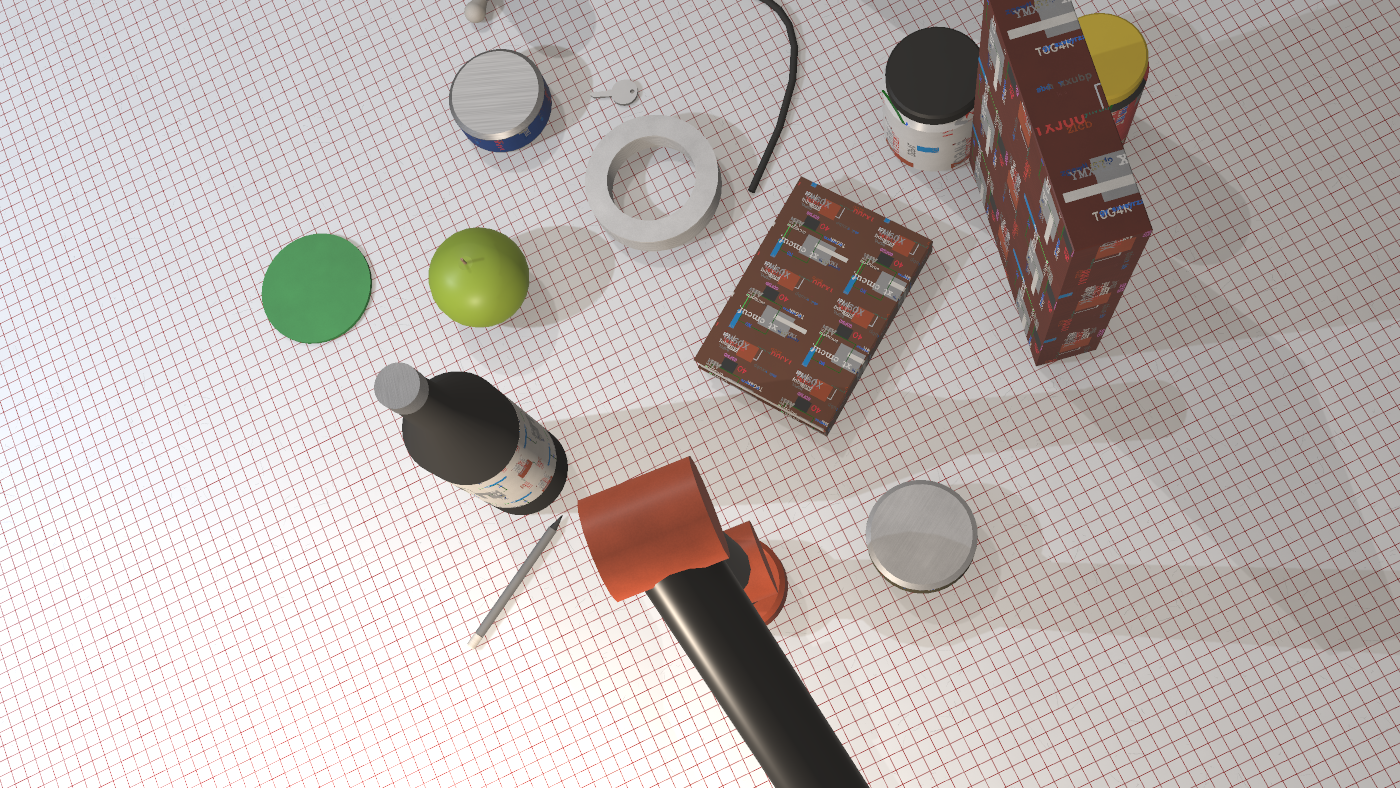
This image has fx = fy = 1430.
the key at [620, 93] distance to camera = 1250 mm.
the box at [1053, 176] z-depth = 885 mm.
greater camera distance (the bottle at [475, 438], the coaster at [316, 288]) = The coaster.
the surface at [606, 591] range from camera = 1156 mm.
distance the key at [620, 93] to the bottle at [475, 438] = 406 mm.
